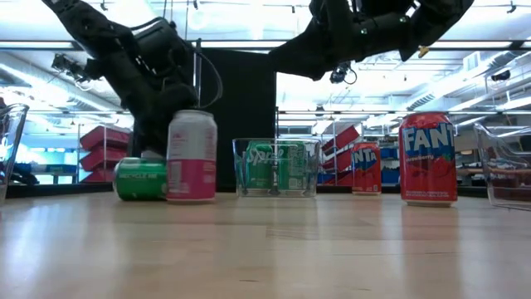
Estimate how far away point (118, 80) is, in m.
0.41
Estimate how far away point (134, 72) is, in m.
0.42
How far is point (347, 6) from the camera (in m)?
0.32
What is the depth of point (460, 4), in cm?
37.2
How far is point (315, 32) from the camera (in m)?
0.35
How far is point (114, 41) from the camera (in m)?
0.43
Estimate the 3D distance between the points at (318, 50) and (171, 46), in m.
0.23
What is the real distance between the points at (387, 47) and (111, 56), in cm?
41.2
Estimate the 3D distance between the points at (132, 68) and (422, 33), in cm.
44.1
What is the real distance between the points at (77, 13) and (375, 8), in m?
0.44
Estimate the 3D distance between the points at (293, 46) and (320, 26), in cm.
4.4
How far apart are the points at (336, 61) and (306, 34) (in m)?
0.06
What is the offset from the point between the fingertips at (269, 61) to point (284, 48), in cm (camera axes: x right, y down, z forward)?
2.2, -0.7, -3.2
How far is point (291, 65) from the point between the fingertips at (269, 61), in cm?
4.4
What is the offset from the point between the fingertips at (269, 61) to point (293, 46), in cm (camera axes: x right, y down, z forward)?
3.3, -0.8, -3.5
